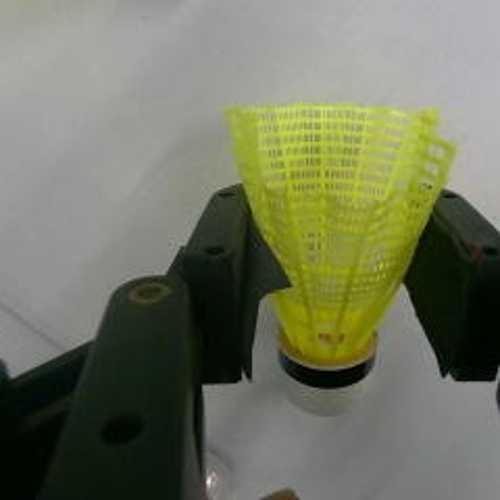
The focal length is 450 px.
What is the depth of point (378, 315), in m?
0.102
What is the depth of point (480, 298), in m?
0.079
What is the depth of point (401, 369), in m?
0.146
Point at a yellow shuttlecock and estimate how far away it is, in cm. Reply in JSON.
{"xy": [344, 163], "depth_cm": 10.8}
